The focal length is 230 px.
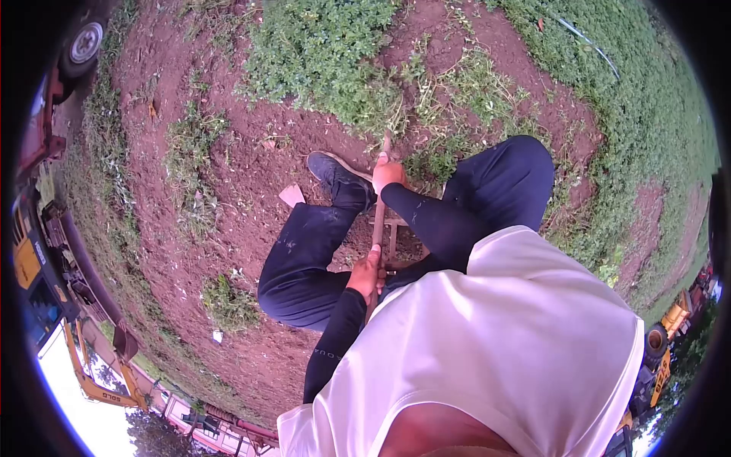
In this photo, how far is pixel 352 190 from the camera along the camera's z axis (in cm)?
66.3

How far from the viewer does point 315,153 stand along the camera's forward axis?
0.690 meters

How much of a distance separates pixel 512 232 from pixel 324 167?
0.563 meters

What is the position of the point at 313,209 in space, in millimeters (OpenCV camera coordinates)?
(-162, -46, 644)

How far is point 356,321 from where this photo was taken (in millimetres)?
414

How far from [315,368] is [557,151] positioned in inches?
40.78

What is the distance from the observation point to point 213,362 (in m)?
2.155

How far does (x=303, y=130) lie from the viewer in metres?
0.691

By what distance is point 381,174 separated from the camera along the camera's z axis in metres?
0.513

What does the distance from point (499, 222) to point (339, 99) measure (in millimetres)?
503

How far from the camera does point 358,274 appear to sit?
0.477 meters

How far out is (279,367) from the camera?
1.690 m

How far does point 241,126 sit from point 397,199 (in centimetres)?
63.9

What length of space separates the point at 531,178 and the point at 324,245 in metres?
0.475

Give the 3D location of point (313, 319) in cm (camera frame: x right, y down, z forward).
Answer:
(-14.1, 22.8, 52.6)

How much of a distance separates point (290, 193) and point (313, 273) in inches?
15.14

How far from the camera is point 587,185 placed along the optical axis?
0.716m

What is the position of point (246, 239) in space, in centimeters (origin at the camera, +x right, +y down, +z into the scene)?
(-56.3, 5.9, 94.5)
